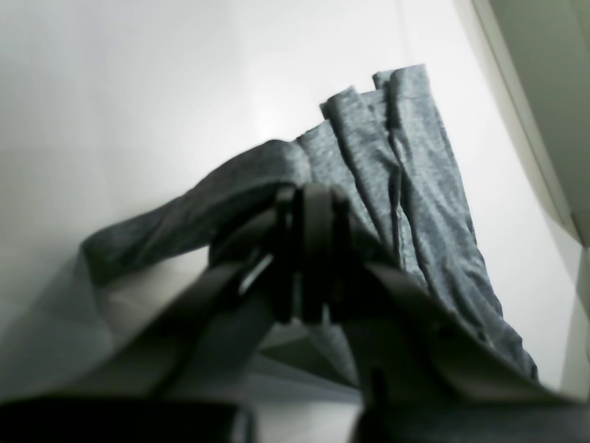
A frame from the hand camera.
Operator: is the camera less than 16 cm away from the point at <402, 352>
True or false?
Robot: True.
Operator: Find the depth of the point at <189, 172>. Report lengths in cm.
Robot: 22.2 cm.
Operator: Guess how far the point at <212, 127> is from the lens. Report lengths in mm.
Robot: 236 mm.
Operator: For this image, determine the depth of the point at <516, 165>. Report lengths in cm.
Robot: 54.1 cm.
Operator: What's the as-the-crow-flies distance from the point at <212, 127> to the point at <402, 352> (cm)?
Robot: 21.0 cm.
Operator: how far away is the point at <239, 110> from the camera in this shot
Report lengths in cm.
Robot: 25.1 cm.
